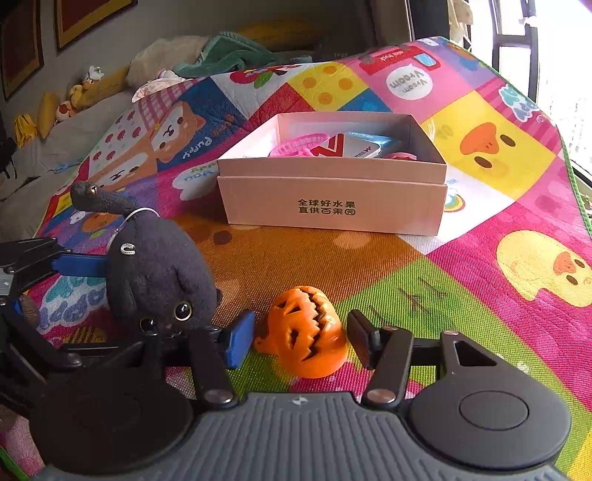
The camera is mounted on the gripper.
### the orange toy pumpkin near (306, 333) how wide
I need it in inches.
2 in.

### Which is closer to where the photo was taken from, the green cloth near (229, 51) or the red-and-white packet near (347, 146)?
The red-and-white packet.

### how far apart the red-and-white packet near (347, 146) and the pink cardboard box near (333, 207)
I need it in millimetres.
95 mm.

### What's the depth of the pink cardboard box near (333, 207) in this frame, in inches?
9 in.

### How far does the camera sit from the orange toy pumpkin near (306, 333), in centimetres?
13 cm.

